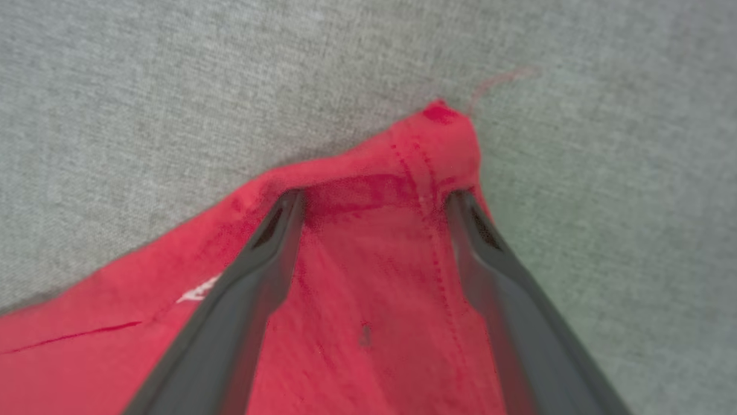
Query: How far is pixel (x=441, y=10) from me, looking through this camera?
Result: about 3.2 in
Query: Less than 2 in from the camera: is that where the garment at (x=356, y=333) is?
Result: no
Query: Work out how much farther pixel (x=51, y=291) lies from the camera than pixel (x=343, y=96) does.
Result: about 0.9 in
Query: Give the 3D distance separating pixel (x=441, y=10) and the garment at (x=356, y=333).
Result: about 3.6 in
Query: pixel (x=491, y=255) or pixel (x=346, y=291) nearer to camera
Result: pixel (x=491, y=255)
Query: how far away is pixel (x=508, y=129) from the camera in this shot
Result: about 3.6 in
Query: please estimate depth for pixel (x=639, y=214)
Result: about 3.8 in
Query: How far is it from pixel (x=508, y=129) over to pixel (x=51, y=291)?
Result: about 5.7 in
